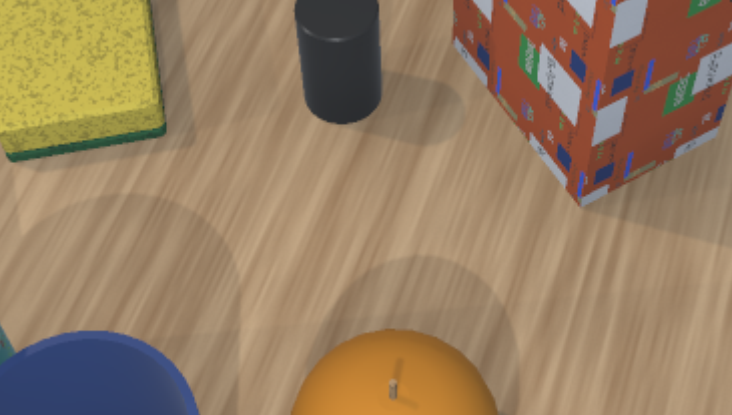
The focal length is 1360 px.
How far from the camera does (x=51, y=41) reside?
1.871 feet

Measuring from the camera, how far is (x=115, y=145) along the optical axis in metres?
0.572

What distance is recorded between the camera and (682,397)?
1.656ft

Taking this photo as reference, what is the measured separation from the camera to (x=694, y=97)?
0.524m

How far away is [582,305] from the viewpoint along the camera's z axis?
0.526 m

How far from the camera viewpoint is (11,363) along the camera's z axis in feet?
1.381
